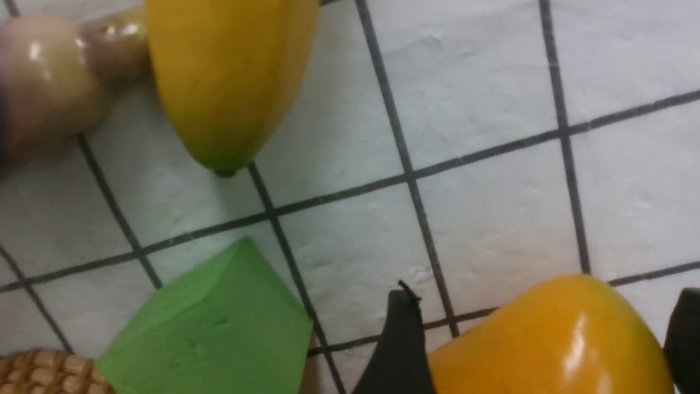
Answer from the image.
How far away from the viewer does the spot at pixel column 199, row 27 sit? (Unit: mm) 97 millimetres.
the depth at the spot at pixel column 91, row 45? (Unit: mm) 113 millimetres.
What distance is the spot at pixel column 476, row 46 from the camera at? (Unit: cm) 12.5 centimetres.
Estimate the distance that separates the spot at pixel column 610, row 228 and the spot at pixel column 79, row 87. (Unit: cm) 14.1 centimetres.
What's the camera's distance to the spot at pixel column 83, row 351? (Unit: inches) 6.7 inches.
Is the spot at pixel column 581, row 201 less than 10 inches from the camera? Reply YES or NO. YES.
